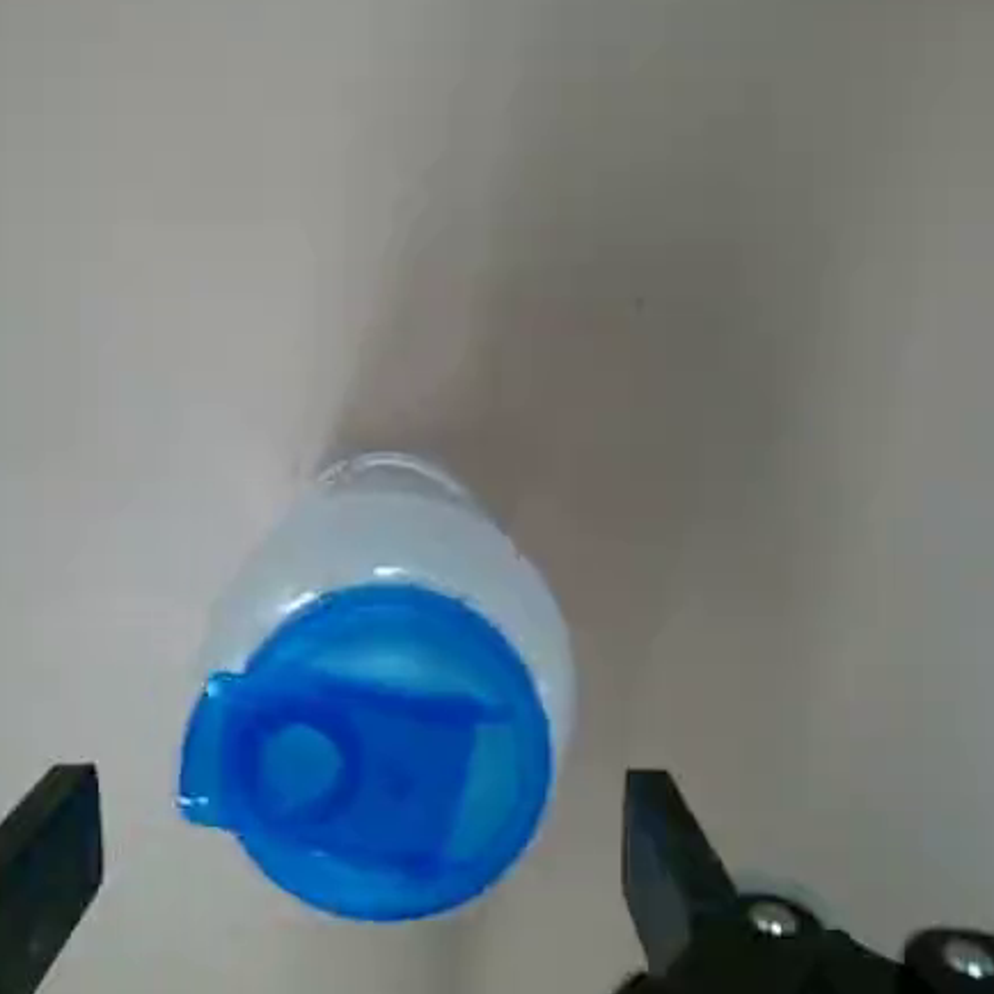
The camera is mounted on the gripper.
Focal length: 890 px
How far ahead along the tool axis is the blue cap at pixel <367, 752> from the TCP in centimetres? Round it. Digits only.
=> 1
